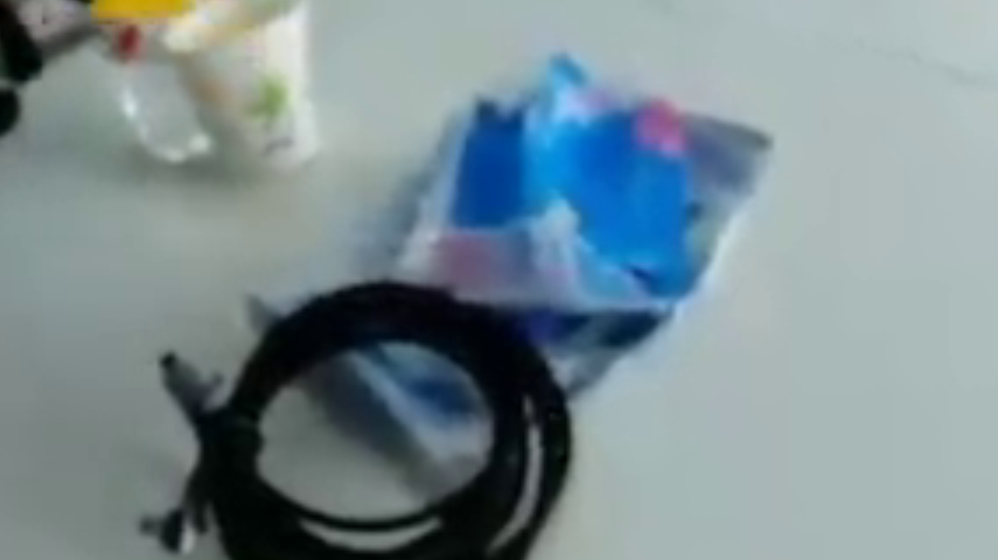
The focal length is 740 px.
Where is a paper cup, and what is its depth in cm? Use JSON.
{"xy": [243, 68], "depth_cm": 32.5}
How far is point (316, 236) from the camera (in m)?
0.327
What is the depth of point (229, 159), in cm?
36.4
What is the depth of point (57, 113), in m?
0.481
